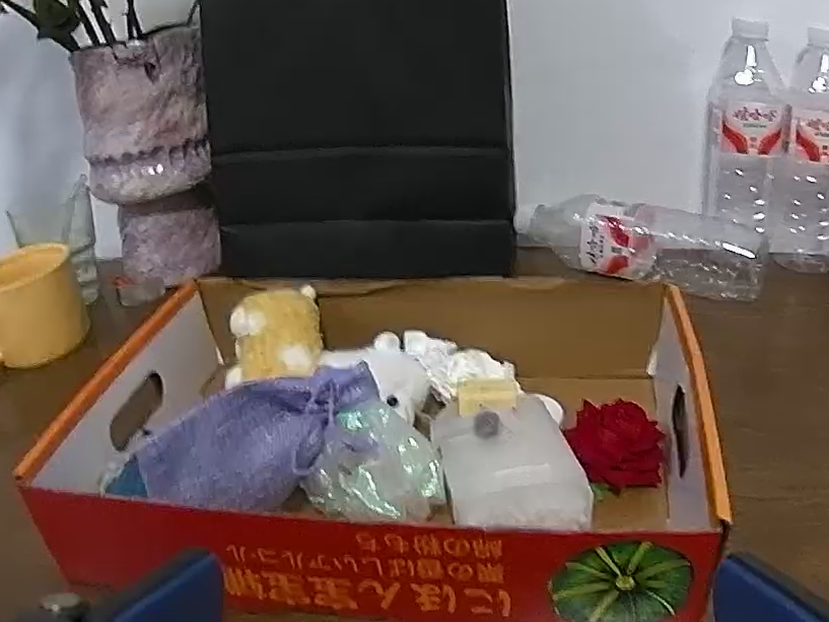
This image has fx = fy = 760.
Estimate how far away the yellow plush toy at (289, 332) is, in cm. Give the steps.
Real span ≈ 5.5 cm
Endpoints: (233, 340), (321, 328)
Apparent span = √((321 − 233)² + (340 − 328)²) = 89 px
Distance from the camera = focal length × real span / apparent span = 760 × 5.5 / 89 = 47.0 cm
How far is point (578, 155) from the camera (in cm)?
67.5
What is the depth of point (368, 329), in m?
0.500
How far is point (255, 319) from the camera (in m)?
0.445
